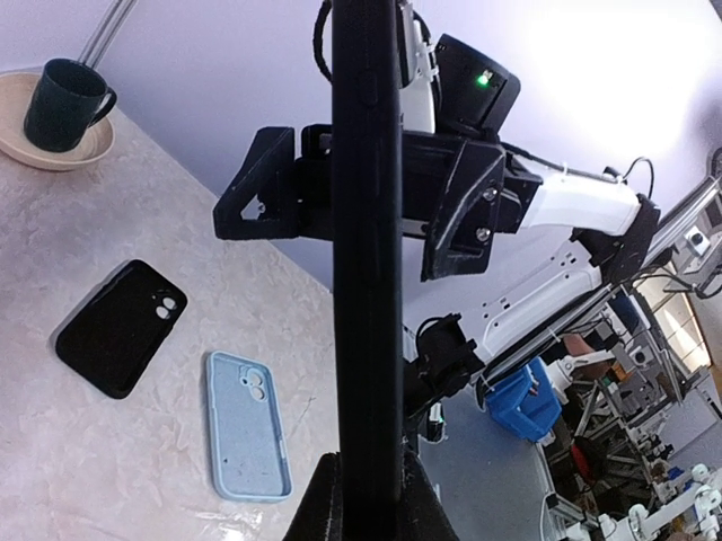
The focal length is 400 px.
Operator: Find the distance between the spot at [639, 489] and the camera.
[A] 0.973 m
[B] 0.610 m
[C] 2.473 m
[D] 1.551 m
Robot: C
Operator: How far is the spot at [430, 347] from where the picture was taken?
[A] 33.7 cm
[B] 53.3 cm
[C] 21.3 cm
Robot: B
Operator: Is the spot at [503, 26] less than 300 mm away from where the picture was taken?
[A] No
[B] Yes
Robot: A
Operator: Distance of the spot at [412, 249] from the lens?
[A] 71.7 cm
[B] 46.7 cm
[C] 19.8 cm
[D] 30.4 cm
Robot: A
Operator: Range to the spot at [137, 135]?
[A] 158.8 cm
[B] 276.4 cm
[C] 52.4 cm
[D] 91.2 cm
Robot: C
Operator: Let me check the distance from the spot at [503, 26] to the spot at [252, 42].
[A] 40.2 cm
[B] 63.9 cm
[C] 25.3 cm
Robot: A
